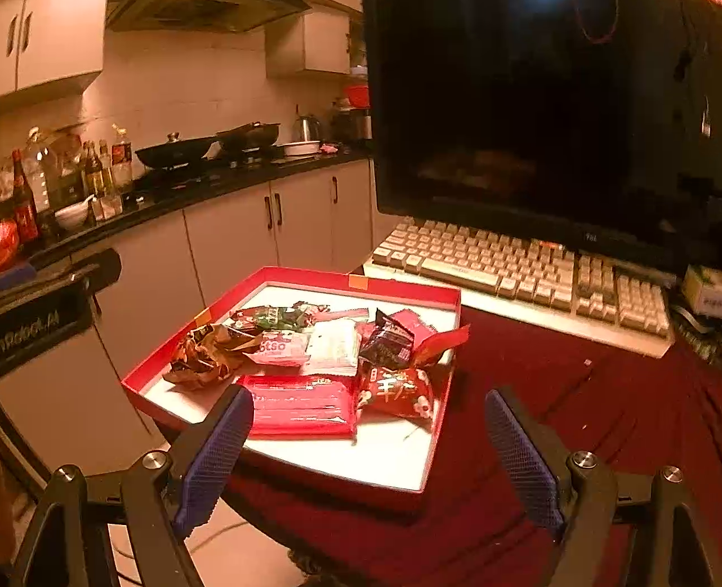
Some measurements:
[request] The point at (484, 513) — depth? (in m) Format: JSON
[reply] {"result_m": 0.181}
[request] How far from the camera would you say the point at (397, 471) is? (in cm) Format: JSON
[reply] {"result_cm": 21.7}
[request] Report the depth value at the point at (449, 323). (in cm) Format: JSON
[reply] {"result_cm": 37.8}
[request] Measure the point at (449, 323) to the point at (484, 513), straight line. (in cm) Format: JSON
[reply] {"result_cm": 22.5}
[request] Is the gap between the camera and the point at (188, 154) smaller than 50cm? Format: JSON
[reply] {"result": false}
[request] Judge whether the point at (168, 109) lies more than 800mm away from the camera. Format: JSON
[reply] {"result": true}
